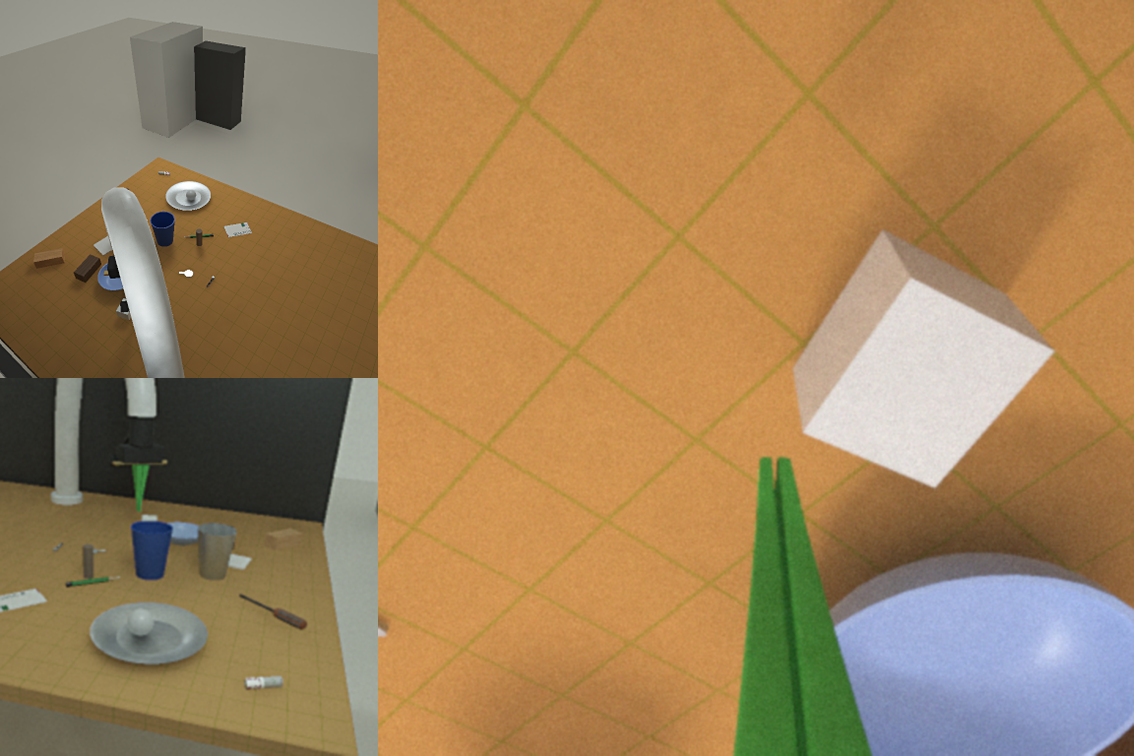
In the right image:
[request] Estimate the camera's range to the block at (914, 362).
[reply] about 0.138 m
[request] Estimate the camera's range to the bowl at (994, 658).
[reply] about 0.233 m
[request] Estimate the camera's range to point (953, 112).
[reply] about 0.139 m
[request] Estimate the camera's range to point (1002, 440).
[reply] about 0.186 m
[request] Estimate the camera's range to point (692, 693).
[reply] about 0.246 m
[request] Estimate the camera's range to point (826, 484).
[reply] about 0.192 m
